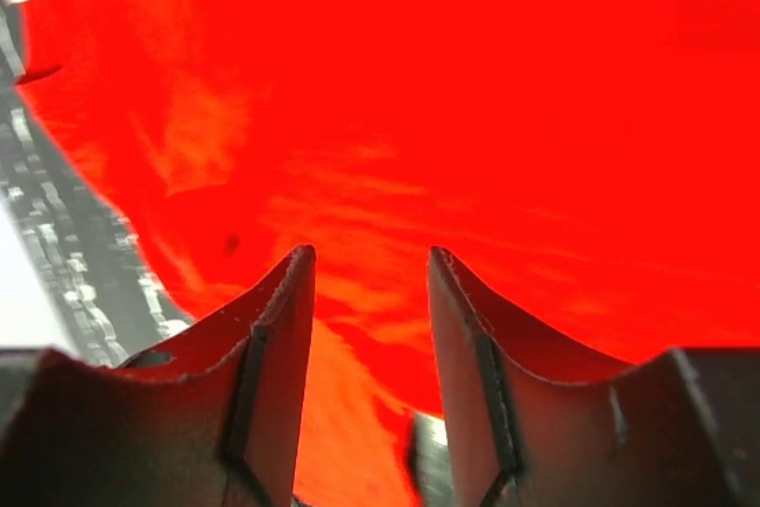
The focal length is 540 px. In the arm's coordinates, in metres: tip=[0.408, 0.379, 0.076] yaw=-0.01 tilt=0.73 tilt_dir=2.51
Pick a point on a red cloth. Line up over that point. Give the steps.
Red cloth: at (527, 64)
Going straight down, the gripper lands at: (468, 184)
Gap right in the image ≈ 0.018 m
Gap up in the image ≈ 0.045 m
Image right, in the arm's axes = (cos(yaw), sin(yaw)) = (cos(-0.01), sin(-0.01)) = (1.000, -0.010)
Image up, in the arm's axes = (-sin(yaw), cos(yaw)) = (0.010, 1.000)
Move = gap right × image right + gap up × image up = 0.018 × (1.000, -0.010) + 0.045 × (0.010, 1.000) = (0.018, 0.045) m
New position = tip + move = (0.408, 0.379) + (0.018, 0.045) = (0.426, 0.424) m
Distance to move = √(0.018² + 0.045²) = 0.048 m
Lined up to begin with (within 0.02 m)? 0.048 ≥ 0.02, so no
